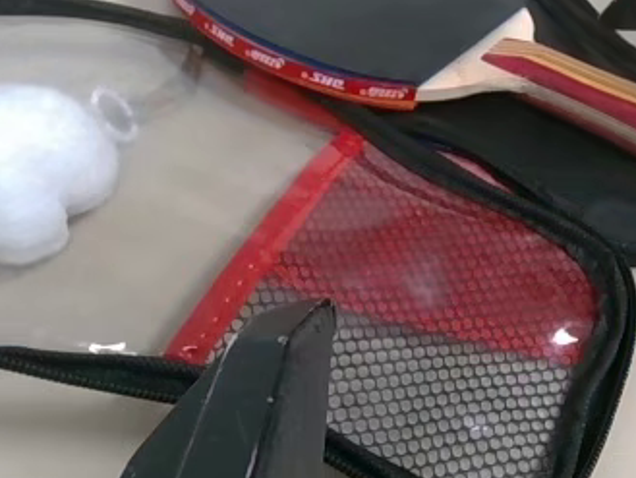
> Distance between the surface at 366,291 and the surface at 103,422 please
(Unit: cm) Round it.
8 cm
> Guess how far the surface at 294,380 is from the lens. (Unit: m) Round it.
About 0.08 m.
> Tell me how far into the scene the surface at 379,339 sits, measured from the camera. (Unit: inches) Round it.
About 8 in from the camera.
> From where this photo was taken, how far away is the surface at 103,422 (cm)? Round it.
About 19 cm from the camera.
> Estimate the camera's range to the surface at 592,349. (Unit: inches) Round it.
It's about 8 in away.
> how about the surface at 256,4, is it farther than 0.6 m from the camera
No
